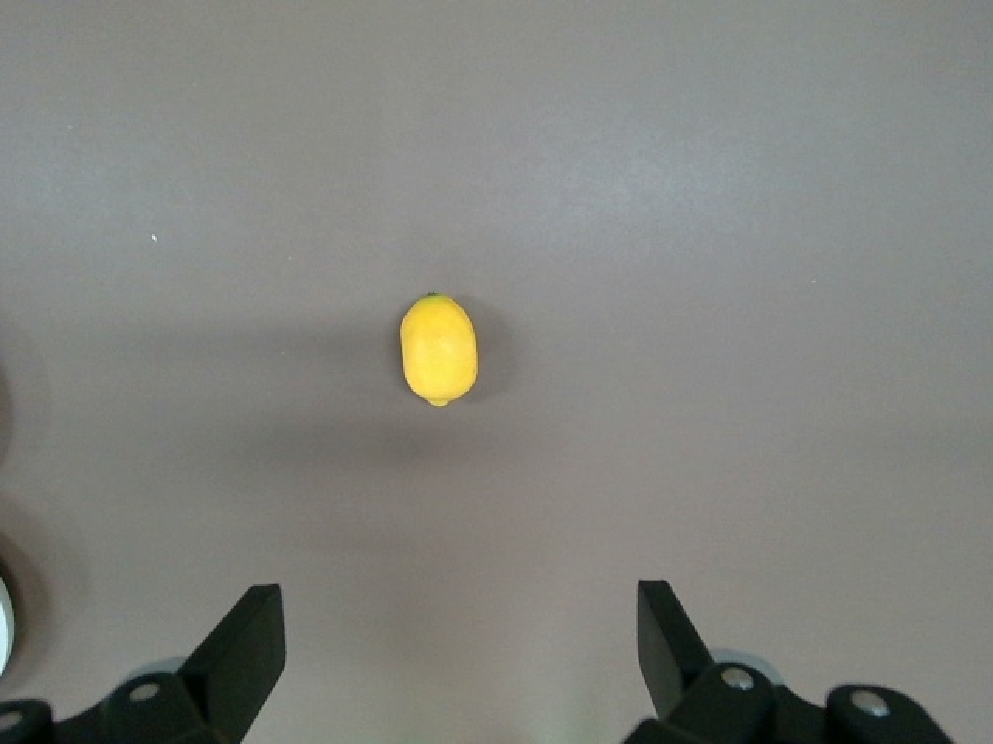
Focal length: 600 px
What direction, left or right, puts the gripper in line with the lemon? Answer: left
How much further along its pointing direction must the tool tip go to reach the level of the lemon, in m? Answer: 0.310 meters
